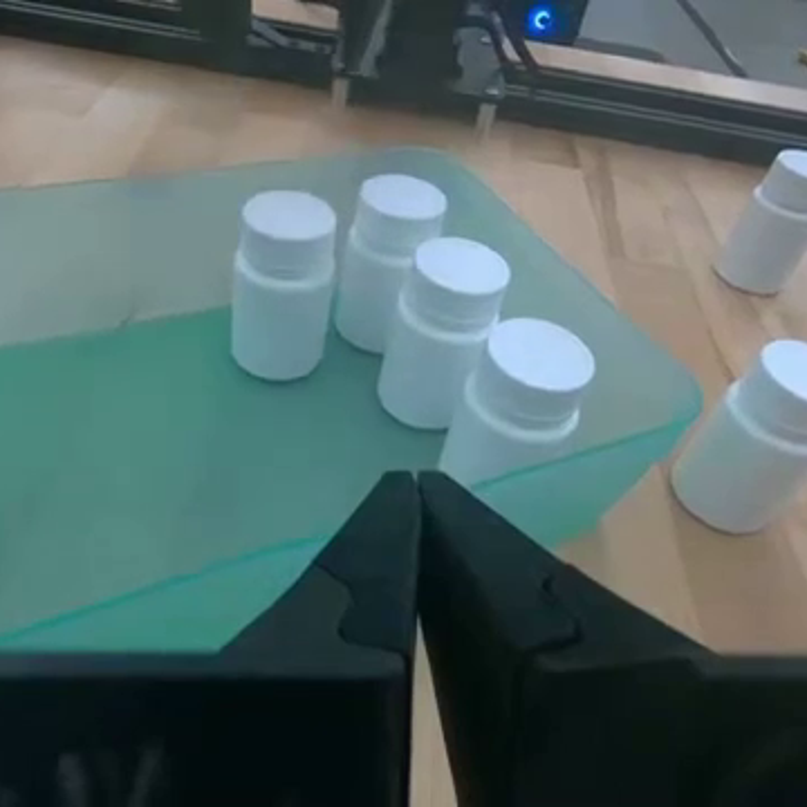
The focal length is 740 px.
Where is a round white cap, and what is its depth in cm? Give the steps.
Location: (288, 216)
Endpoints: (240, 235), (332, 235)
Span in the image = 332 - 240 = 92 px
Real span ≈ 3.4 cm
Distance from the camera = focal length × real span / span in the image = 740 × 3.4 / 92 = 27.3 cm
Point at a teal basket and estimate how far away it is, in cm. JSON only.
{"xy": [88, 492], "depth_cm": 26.2}
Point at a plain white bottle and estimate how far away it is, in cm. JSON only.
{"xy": [765, 438], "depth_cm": 25.7}
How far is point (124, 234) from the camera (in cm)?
30.4
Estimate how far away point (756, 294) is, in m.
0.419
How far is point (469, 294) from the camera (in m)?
0.259
